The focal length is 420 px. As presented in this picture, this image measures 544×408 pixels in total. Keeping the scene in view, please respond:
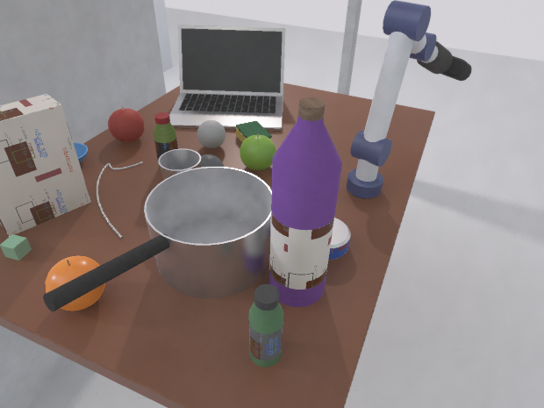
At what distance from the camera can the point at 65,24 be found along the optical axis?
1.108 m

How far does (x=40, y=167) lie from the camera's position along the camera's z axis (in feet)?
2.387

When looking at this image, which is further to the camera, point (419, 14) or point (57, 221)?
point (57, 221)

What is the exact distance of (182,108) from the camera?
1.149 metres

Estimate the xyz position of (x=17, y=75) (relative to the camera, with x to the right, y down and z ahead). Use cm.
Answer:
(-62.0, -31.3, 102.6)

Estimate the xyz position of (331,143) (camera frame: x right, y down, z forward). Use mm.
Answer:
(71, -73, 504)

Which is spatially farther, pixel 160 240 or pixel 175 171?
pixel 175 171

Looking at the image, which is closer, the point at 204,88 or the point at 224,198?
the point at 224,198

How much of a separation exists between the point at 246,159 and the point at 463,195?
182.2 cm

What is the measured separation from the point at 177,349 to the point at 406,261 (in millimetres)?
1527

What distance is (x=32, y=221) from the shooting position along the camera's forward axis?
76.2 cm

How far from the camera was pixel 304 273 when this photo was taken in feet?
1.940

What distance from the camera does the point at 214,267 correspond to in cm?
60.2

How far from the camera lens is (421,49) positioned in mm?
861

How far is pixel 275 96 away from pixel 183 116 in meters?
0.285

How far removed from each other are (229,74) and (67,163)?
602 mm

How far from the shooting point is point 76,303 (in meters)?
0.588
